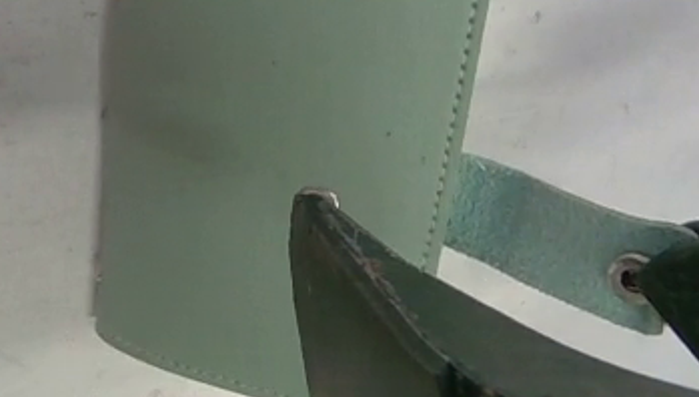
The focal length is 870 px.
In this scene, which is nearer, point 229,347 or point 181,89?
point 181,89

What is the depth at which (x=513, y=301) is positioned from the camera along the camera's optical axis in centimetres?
34.1

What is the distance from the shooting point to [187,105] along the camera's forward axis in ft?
0.620

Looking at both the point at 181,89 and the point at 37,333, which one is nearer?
the point at 181,89

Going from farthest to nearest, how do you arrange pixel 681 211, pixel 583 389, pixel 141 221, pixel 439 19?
pixel 681 211
pixel 141 221
pixel 439 19
pixel 583 389

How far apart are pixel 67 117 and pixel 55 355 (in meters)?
0.066

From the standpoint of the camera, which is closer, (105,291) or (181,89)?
(181,89)

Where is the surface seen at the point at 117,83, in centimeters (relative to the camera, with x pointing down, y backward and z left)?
(-2.6, -19.4, 5.3)

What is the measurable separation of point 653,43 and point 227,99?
7.75 inches

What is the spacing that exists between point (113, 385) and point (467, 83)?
0.127 metres

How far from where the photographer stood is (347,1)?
17.5cm

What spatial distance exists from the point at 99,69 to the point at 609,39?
0.188 meters

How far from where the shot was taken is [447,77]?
0.180 m

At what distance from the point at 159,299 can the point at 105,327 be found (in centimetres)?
2.2

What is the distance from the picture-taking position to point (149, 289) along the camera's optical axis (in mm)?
209

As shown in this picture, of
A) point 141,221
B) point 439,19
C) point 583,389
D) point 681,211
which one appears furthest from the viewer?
point 681,211

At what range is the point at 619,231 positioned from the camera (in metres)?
0.173

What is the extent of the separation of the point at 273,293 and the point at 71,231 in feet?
0.170

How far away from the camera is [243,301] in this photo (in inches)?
8.04

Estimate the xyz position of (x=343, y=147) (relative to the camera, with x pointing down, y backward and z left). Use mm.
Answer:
(-11, -187, 2)

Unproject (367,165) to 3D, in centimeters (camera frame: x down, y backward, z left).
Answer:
(-0.7, -18.8, -0.3)

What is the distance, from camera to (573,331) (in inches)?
14.85

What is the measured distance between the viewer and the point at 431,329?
9.1 cm
